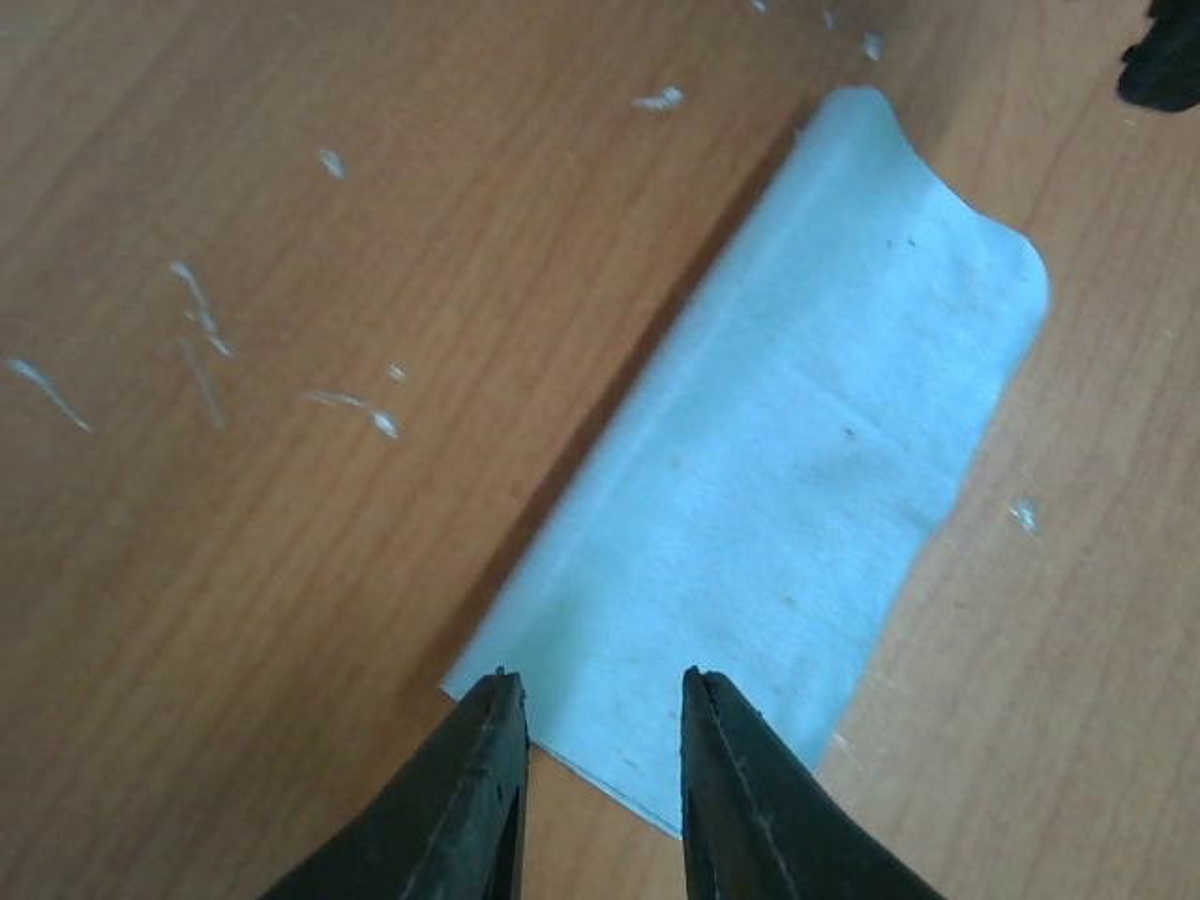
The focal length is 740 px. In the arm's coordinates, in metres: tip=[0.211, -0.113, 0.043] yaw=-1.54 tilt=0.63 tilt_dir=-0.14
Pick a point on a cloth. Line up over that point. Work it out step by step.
Cloth: at (747, 516)
Spot straight below the gripper: (579, 686)
Error right in the picture ≈ 0.033 m
Error up in the picture ≈ 0.031 m
Picture right, in the arm's axes = (cos(yaw), sin(yaw)) = (cos(-1.54), sin(-1.54)) = (0.031, -1.000)
Picture up, in the arm's axes = (-sin(yaw), cos(yaw)) = (1.000, 0.031)
Move = error right × picture right + error up × picture up = 0.033 × (0.031, -1.000) + 0.031 × (1.000, 0.031) = (0.032, -0.032) m
Target = tip + move = (0.211, -0.113) + (0.032, -0.032) = (0.243, -0.145) m
Distance to move = √(0.032² + (-0.032)²) = 0.045 m
Already lined up (within 0.02 m)? 0.045 ≥ 0.02, so no
